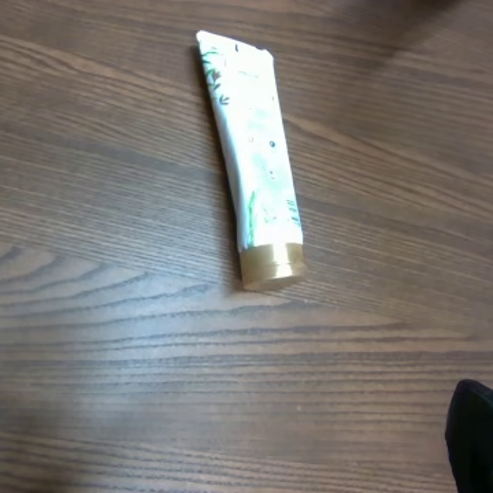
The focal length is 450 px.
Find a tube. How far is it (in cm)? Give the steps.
Location: (237, 63)
Endpoints: (226, 162), (286, 151)
Size in the image = sqrt((286 - 226)^2 + (162 - 151)^2) = 61 px
Actual size: about 4.9 cm
Distance = focal length * actual size / size in the image = 450 * 4.9 / 61 = 36.1 cm
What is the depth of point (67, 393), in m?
0.30
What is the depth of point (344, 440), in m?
0.35
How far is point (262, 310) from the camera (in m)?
0.35
